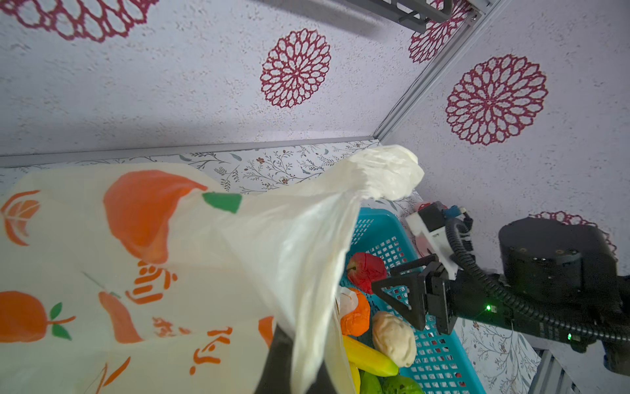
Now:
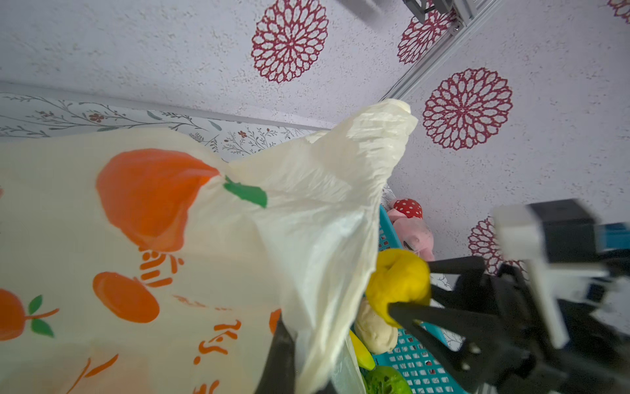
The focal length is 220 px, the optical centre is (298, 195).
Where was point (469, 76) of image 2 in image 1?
[494, 66]
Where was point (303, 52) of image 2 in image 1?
[309, 77]
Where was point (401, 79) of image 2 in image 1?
[419, 78]
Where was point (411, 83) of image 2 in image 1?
[429, 80]
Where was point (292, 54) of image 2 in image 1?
[299, 81]
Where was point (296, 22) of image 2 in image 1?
[299, 54]
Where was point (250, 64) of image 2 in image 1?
[261, 98]
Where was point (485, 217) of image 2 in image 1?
[526, 215]
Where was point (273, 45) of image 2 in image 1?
[280, 78]
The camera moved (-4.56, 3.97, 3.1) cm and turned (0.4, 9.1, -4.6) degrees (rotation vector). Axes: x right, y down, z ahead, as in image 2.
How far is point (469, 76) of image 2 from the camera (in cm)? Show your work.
Match in image 1: (494, 66)
Lens distortion: small, but non-square pixels can throw off triangulation
Estimated depth ≈ 61.7 cm
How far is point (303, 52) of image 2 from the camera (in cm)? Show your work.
Match in image 1: (309, 77)
Lens distortion: small, but non-square pixels can throw off triangulation
Estimated depth ≈ 48.3 cm
